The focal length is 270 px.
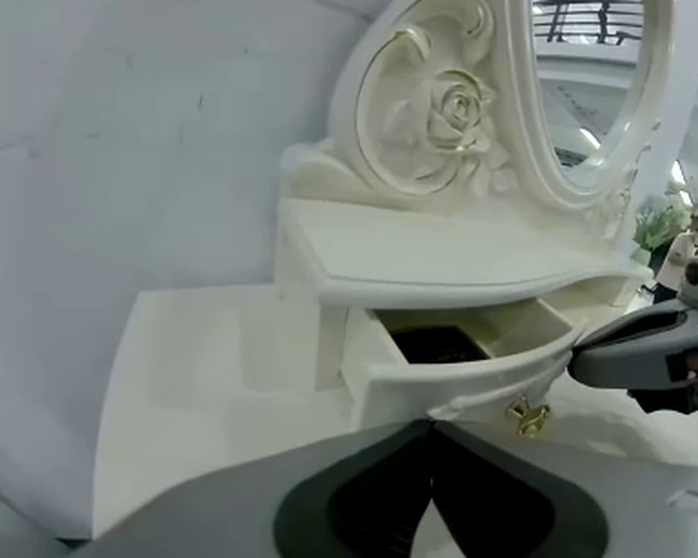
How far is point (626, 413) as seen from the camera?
14.8 centimetres

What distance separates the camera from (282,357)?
0.194 m

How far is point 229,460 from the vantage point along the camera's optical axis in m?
0.125

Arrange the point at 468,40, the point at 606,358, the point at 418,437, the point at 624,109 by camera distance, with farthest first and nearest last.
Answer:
the point at 624,109 → the point at 468,40 → the point at 606,358 → the point at 418,437

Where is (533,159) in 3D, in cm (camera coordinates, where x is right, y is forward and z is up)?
(19.9, 24.8, 14.1)

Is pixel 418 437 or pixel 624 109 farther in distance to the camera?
pixel 624 109

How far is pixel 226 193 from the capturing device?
23.5 centimetres

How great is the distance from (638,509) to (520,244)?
0.250 metres

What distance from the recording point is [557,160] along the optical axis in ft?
0.856

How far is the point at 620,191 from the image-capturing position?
0.369 meters

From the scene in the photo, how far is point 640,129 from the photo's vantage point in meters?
0.309

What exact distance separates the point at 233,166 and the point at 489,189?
0.837 feet

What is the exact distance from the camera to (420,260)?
141 millimetres

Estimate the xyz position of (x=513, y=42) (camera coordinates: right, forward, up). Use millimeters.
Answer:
(130, 172, 218)

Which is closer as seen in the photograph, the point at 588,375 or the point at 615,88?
the point at 588,375

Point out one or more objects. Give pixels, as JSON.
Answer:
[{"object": "oval mirror", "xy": [595, 29]}]

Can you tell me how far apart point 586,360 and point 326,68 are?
0.996 feet

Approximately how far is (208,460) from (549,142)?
410 mm
